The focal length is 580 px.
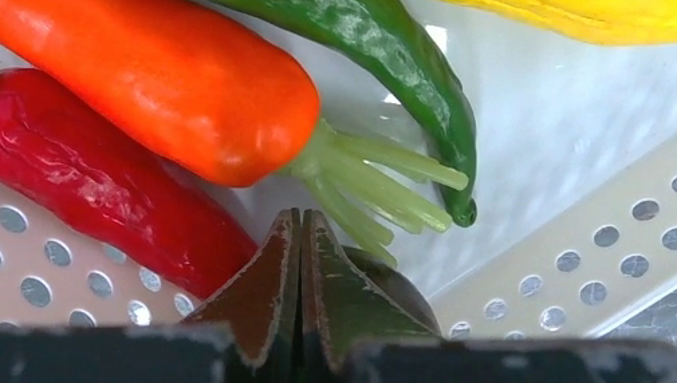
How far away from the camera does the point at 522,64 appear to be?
0.18 m

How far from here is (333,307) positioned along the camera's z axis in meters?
0.09

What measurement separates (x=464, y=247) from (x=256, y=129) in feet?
0.35

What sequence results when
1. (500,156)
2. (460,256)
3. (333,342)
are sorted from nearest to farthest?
(333,342) → (500,156) → (460,256)

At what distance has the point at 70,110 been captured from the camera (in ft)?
0.46

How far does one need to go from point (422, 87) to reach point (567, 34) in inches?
1.59

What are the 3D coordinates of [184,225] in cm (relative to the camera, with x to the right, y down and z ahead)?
(-4.5, 1.0, 16.9)

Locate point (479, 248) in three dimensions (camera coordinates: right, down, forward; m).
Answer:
(0.051, 0.020, 0.218)

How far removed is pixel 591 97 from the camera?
0.19 metres

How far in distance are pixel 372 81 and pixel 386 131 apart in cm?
1.8

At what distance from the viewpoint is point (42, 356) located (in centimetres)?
3.3

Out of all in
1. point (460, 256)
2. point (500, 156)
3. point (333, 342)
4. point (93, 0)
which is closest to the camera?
point (333, 342)

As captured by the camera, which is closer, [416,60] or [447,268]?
[416,60]

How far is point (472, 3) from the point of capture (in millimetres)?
146

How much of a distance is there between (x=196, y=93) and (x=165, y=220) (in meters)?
0.04

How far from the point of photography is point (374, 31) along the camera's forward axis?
0.15 meters

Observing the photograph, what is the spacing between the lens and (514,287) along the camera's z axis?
20.7 cm

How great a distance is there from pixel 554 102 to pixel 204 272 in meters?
0.12

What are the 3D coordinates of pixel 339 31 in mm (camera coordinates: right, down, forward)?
(0, -41, 144)

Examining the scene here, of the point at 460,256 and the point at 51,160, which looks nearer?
the point at 51,160

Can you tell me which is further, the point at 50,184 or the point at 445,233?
the point at 445,233

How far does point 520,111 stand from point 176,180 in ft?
0.37

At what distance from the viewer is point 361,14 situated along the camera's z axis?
14.3cm
